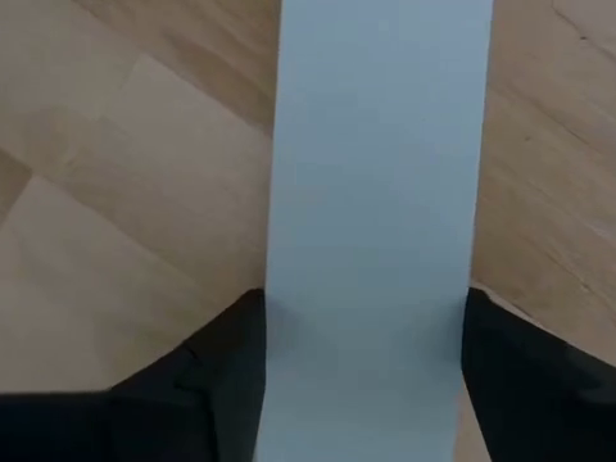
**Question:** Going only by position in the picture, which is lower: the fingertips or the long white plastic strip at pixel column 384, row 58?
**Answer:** the fingertips

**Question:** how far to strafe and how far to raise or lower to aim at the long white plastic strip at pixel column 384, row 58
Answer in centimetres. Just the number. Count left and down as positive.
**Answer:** -0.5, -5.9

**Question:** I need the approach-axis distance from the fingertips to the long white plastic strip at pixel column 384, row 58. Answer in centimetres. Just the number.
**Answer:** 1.1

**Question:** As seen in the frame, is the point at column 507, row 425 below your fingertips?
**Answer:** yes

